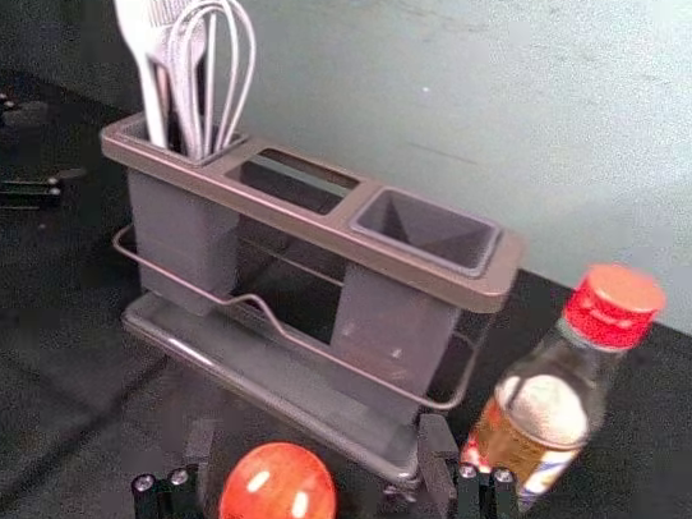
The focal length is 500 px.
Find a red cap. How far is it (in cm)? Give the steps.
Location: (612, 309)
Edge pixels: (591, 340), (637, 272)
Apparent span = sqrt((637 - 591)^2 + (340 - 272)^2) = 82 px
Actual span ≈ 3.6 cm
Depth = focal length * actual span / apparent span = 500 * 3.6 / 82 = 22.0 cm
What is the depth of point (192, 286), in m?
0.313
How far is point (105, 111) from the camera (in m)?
0.695
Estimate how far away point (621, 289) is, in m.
0.205
